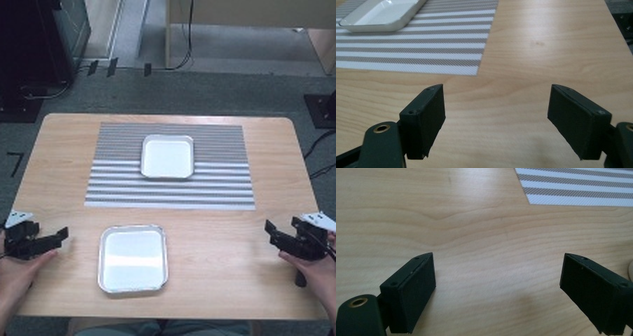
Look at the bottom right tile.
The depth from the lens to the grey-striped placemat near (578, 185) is 19.7 cm.
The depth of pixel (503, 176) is 17.1 cm.
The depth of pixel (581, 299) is 7.9 cm.
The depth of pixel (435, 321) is 9.1 cm.
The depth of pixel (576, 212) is 17.0 cm.
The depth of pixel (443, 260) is 11.0 cm.
